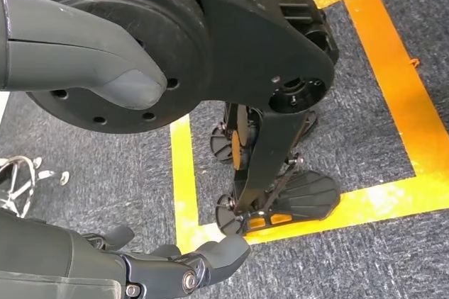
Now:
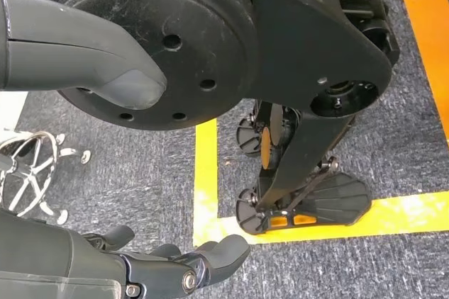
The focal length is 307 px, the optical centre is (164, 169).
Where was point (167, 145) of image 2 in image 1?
[145, 160]
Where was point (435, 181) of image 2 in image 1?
[394, 170]
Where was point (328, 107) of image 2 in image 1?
[285, 104]
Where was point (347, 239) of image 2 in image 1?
[321, 232]
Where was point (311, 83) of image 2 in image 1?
[266, 82]
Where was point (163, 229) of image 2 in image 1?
[147, 242]
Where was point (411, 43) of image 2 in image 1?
[359, 49]
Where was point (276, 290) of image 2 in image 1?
[261, 290]
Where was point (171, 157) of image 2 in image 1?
[149, 171]
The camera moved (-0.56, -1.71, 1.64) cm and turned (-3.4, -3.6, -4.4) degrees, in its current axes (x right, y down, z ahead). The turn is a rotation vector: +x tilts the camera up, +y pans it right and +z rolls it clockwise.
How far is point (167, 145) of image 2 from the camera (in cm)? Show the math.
Same point in image 1: (145, 160)
Lens distortion: small
With the camera's turn undone = (145, 160) rotated by (3.4, 3.6, 4.4) degrees = (166, 141)
Parallax in y = 141 - 145 = -4 px, too small to triangulate
Estimated depth ~ 98.5 cm
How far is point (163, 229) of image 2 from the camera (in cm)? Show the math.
Same point in image 1: (147, 242)
Lens distortion: small
With the camera's turn undone = (147, 242) rotated by (3.4, 3.6, 4.4) degrees = (162, 222)
Parallax in y = 222 - 229 = -7 px, too small to triangulate
Estimated depth ~ 87.5 cm
